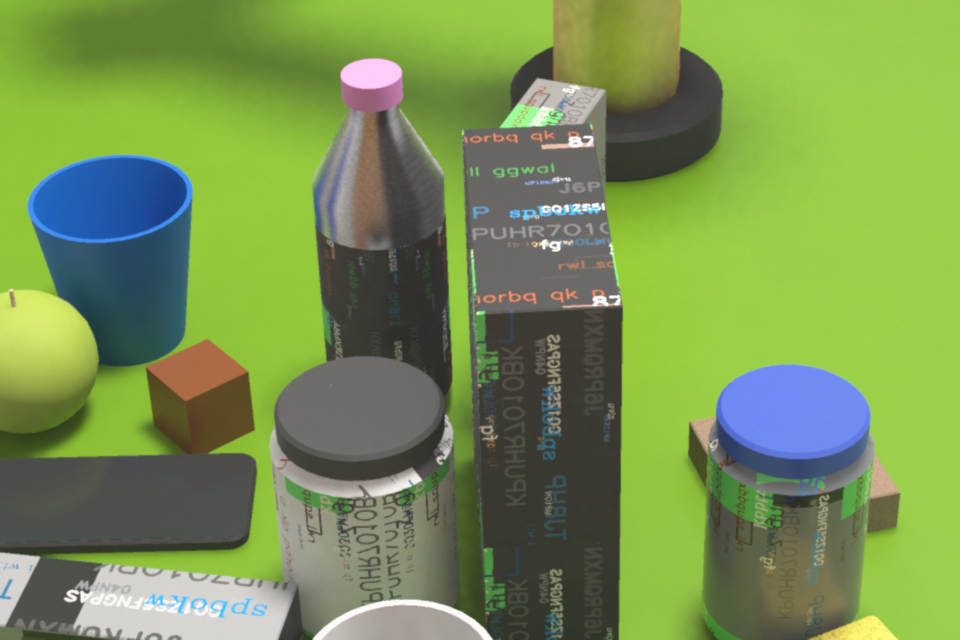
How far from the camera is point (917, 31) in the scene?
154.0 centimetres

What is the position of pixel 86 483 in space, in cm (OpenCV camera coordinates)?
(-20.3, 8.4, 115.0)

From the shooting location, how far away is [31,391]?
115.7cm

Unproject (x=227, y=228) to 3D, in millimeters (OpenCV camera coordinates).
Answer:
(-154, -56, 1359)

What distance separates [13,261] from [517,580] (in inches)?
18.14

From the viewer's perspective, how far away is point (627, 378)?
1224mm

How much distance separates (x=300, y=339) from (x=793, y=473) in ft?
1.251

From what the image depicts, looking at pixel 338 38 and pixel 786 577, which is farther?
pixel 338 38

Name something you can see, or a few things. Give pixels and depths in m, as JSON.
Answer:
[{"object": "cube", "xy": [200, 398], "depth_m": 1.159}, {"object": "cup", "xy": [123, 271], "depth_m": 1.198}]

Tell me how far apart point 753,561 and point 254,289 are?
0.416 meters

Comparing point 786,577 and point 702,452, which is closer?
point 786,577

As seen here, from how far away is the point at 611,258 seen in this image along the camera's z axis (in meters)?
0.962

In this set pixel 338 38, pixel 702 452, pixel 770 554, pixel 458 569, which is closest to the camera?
pixel 770 554

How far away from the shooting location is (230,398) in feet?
3.850

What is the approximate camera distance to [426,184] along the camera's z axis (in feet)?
3.655

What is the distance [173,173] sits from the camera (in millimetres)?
1242

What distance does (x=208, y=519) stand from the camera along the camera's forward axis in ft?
3.687

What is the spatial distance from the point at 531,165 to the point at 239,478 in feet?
0.806
